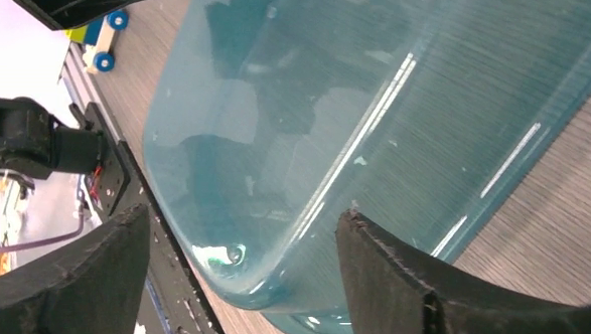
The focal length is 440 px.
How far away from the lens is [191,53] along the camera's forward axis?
31.4cm

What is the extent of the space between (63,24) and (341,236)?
0.249m

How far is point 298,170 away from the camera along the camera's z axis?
0.325 meters

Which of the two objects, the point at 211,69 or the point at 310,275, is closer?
the point at 310,275

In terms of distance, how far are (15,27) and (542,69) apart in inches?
31.36

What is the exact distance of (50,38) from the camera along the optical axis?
29.51 inches

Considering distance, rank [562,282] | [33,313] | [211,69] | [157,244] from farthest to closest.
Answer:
[157,244], [211,69], [562,282], [33,313]

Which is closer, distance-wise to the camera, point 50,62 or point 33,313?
point 33,313

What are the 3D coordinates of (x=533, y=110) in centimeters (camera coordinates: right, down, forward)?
(11.4, -2.8, 22.1)

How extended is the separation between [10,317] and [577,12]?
24.8 cm

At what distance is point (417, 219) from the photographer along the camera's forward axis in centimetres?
25.6

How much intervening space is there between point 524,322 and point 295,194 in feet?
0.898

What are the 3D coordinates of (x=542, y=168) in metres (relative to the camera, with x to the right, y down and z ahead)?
(0.115, 0.001, 0.215)

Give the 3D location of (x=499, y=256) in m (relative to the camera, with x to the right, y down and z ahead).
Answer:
(0.099, 0.044, 0.224)

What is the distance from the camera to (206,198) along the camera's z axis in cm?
28.7

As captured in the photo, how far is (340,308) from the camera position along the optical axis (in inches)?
10.13

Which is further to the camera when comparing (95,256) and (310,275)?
(310,275)

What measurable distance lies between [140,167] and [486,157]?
0.397 metres

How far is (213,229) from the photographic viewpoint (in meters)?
0.263

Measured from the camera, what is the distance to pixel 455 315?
0.067 metres

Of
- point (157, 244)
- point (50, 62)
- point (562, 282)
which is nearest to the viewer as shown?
point (562, 282)

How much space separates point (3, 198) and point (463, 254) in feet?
3.848

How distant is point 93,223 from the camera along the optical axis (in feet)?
1.931
